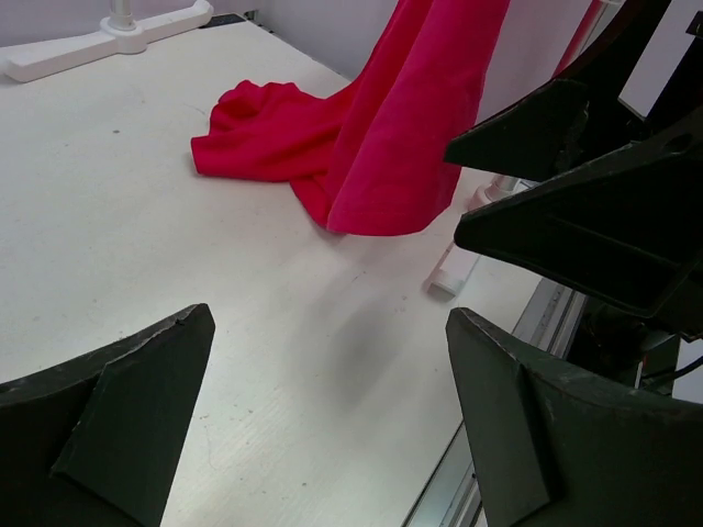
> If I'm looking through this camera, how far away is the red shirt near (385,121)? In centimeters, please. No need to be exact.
around 26 centimeters
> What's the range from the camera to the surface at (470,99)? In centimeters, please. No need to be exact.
around 24 centimeters
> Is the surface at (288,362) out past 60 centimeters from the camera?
no
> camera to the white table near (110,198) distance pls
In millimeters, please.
around 427 millimeters
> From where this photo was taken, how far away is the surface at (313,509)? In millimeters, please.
around 292 millimeters
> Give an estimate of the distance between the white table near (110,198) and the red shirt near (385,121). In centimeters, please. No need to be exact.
around 31 centimeters
